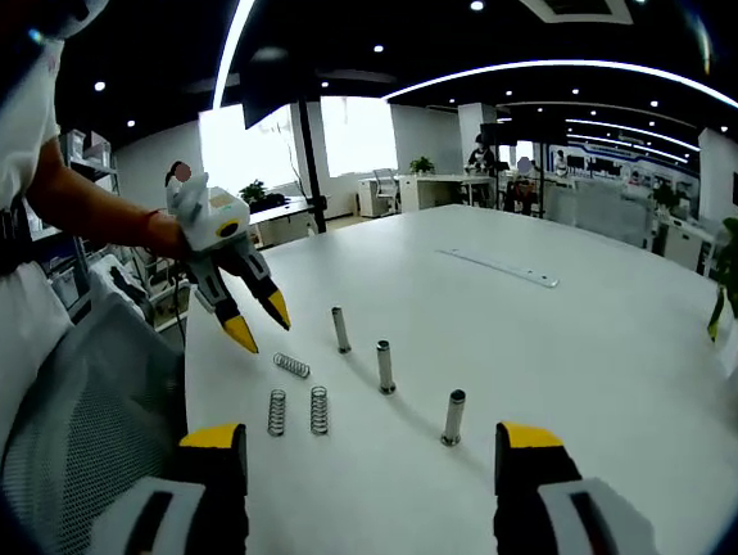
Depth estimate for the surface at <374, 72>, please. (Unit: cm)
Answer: 380.9 centimetres.
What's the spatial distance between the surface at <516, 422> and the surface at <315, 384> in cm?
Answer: 20.9 centimetres.
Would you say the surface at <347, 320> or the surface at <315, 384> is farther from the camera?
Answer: The surface at <347, 320>.
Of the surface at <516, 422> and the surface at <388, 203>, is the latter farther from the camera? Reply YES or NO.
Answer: YES.
